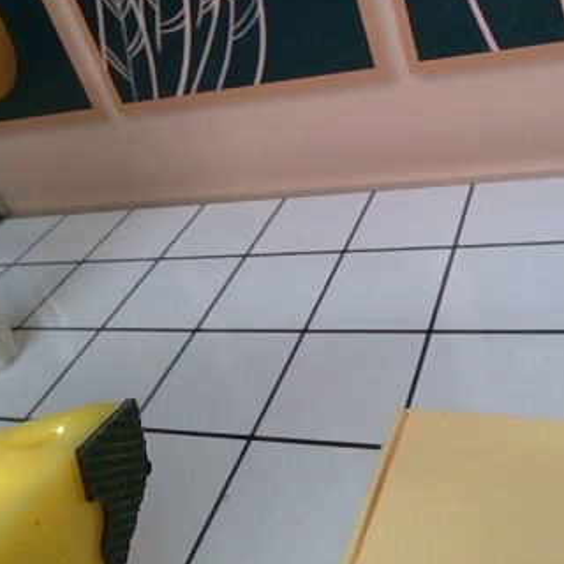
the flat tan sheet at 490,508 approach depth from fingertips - 15.0 centimetres
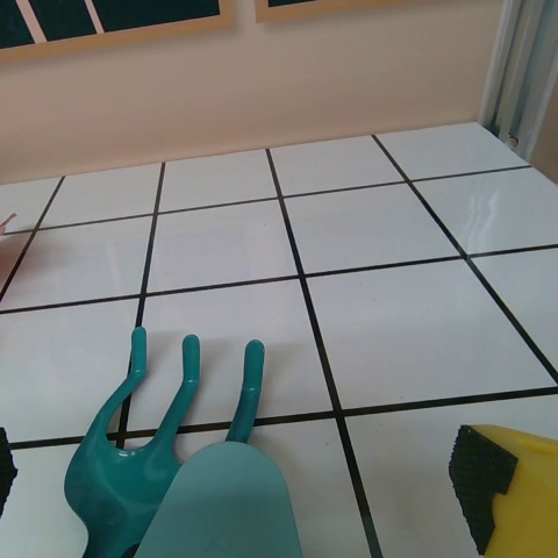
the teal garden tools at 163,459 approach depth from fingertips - 7.1 centimetres
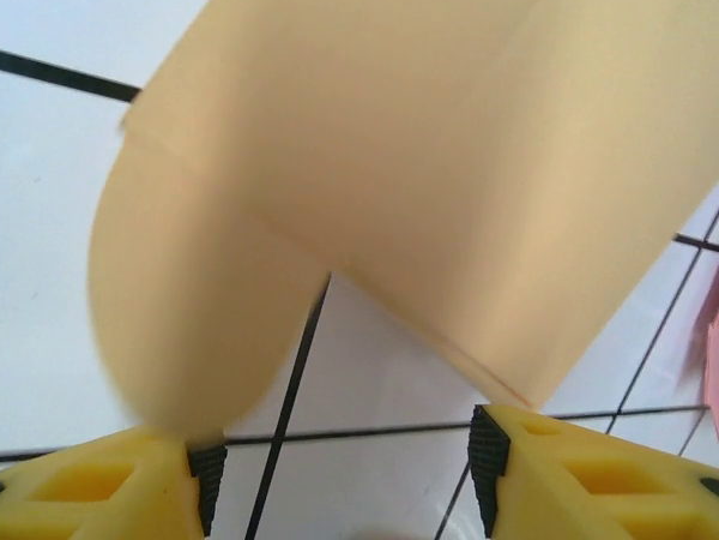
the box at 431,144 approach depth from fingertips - 7.6 centimetres
